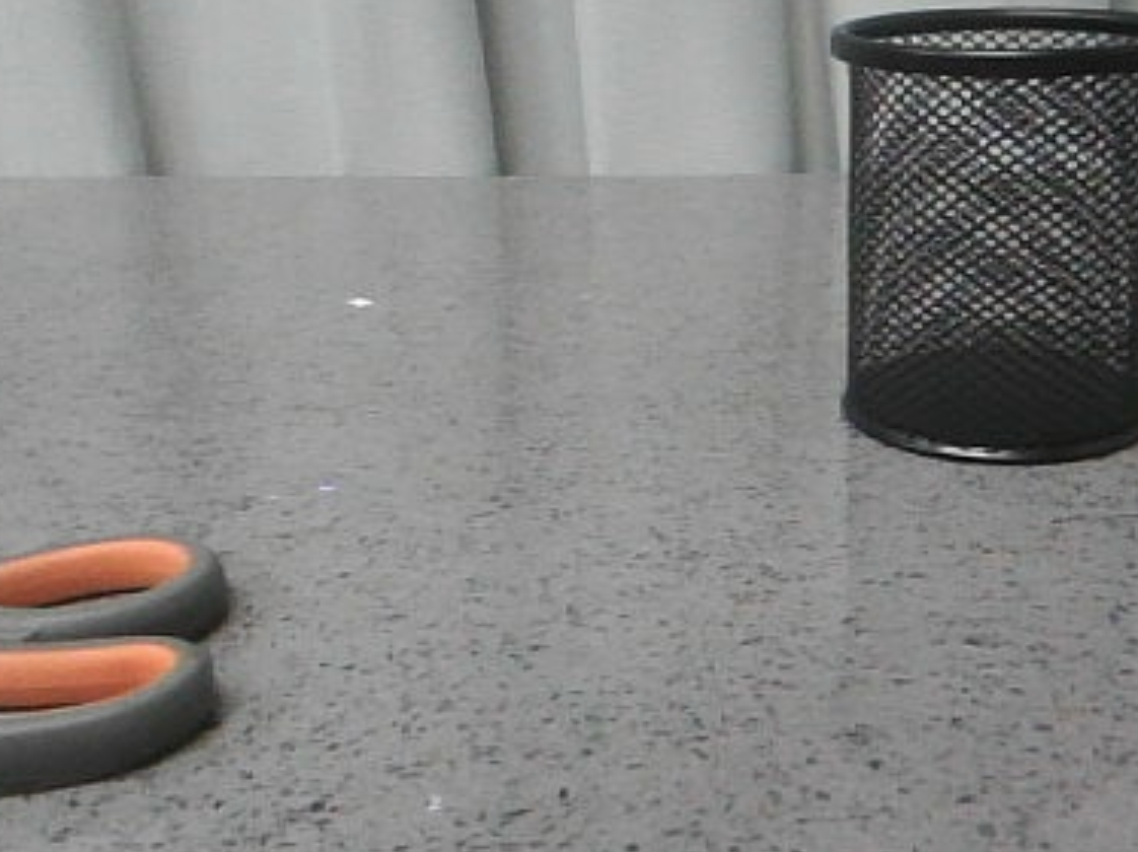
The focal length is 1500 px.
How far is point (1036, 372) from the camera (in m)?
0.347
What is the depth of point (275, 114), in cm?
70.4
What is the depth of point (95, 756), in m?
0.237
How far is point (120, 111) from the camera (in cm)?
67.1
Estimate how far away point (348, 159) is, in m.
0.679
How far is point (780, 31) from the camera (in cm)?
67.2
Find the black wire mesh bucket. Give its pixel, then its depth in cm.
(1005, 205), 33.4 cm
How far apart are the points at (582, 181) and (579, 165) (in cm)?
0.8
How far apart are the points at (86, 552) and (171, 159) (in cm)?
47.9
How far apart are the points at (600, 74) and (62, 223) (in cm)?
25.9
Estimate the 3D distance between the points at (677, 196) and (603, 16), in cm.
8.3
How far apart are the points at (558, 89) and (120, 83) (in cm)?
19.4
